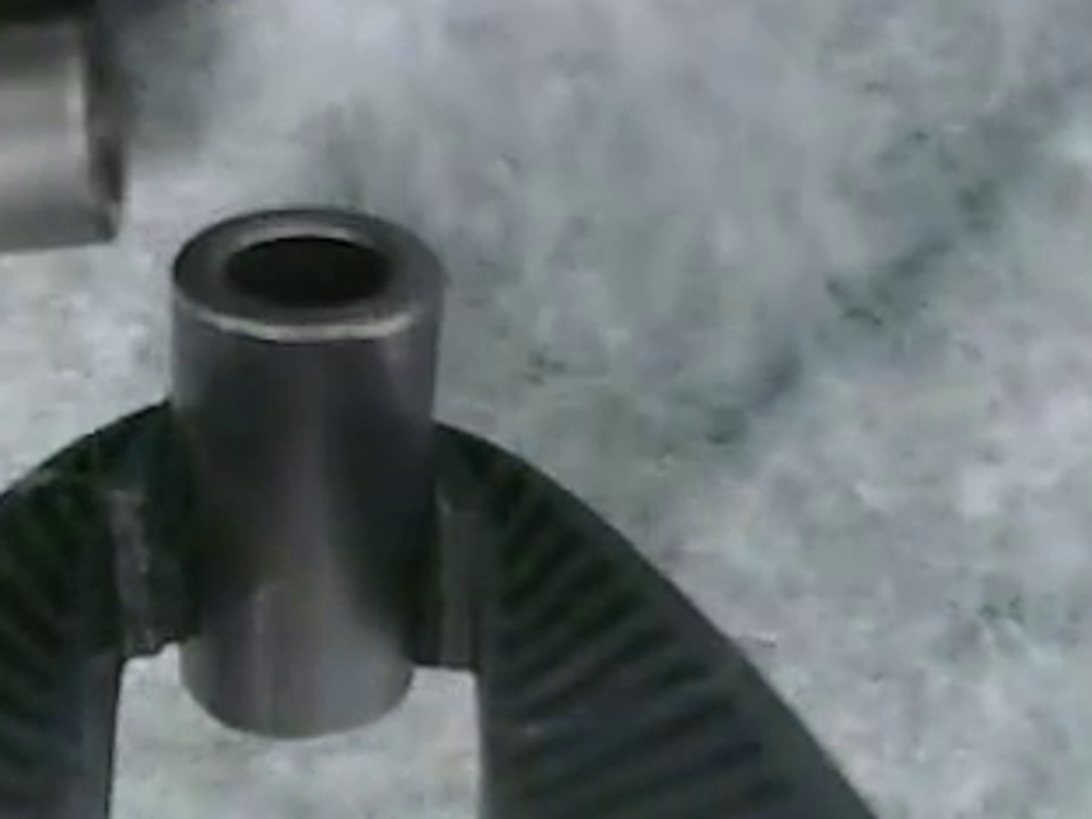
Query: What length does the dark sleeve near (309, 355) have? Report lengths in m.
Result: 0.038 meters.
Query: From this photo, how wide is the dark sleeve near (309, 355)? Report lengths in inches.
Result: 0.6 inches.
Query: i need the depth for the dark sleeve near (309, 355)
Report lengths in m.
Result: 0.099 meters.
